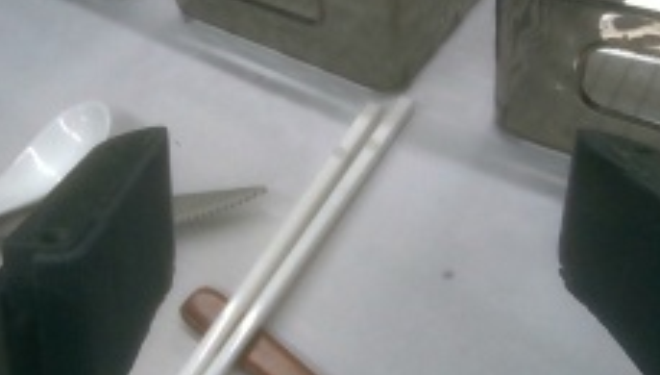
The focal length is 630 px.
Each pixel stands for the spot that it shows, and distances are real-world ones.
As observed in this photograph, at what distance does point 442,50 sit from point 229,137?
0.359 feet

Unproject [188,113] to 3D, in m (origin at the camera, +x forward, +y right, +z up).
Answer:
(0.300, -0.069, 0.036)

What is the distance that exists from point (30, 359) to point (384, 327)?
0.542 feet

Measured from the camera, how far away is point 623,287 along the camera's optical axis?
0.087 metres

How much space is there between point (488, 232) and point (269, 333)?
88mm

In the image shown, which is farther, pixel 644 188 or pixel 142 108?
pixel 142 108

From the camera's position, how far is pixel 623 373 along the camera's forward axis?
201 millimetres

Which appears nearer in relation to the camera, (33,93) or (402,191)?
(402,191)

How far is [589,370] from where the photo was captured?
8.00 inches

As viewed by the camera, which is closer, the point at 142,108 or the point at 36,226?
the point at 36,226

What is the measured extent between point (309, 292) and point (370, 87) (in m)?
0.104

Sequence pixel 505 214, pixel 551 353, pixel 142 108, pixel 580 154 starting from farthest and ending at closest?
1. pixel 142 108
2. pixel 505 214
3. pixel 551 353
4. pixel 580 154

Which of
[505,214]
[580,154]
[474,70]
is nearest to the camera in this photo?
[580,154]

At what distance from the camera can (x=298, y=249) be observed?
242 mm

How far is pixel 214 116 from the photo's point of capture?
0.973 feet

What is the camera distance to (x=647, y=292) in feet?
0.268

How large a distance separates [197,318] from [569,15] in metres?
0.163

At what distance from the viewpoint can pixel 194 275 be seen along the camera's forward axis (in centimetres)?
24.7

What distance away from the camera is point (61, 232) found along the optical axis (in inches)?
2.69

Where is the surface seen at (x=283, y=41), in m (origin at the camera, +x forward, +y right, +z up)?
(0.303, -0.023, 0.072)

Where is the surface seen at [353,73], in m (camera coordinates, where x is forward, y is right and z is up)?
(0.287, 0.011, 0.053)

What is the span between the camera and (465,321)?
0.219 m

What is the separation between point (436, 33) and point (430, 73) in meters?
0.019
